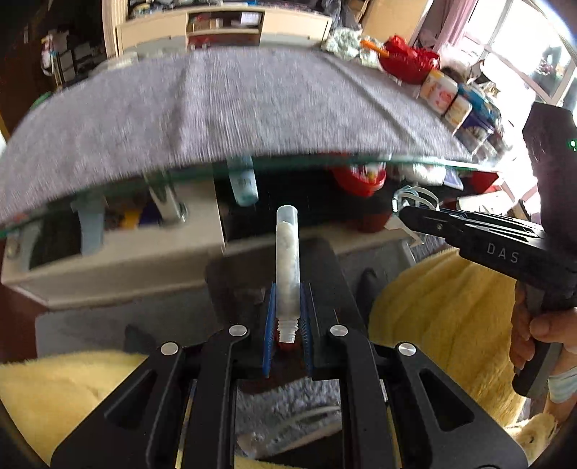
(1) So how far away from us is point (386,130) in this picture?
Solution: roughly 10.6 inches
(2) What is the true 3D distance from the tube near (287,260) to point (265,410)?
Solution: roughly 17.7 inches
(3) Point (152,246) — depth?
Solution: roughly 11.3 inches
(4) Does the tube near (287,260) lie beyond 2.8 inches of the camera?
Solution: yes
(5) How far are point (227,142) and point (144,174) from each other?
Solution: roughly 3.2 inches
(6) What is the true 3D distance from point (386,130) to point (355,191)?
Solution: roughly 6.5 inches
